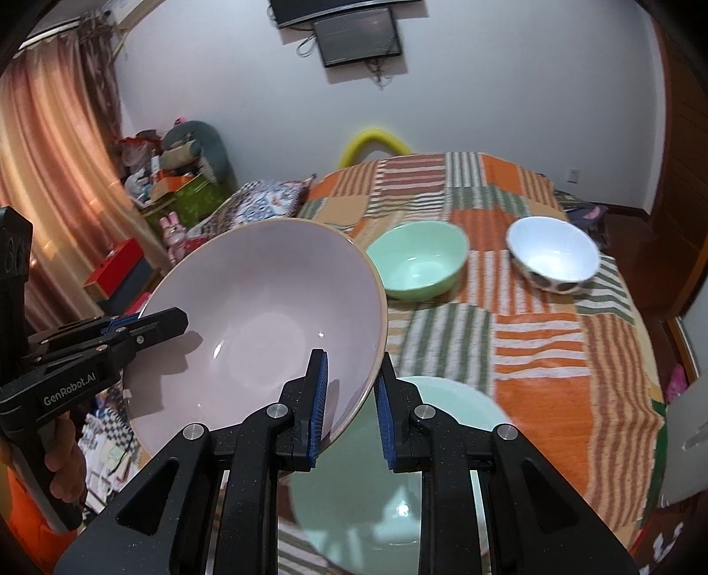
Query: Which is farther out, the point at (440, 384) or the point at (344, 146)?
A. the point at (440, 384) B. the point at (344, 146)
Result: B
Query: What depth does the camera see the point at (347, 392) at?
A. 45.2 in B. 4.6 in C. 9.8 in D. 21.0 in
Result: B
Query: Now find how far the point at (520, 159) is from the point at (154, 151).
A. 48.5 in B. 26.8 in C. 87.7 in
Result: C
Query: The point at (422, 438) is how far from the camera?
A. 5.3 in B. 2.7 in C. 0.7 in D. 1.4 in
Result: B
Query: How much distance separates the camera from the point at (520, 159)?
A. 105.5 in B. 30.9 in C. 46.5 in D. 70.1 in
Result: C
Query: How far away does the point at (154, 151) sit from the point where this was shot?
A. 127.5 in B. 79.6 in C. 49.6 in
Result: C
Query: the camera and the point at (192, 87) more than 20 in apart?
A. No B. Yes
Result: B
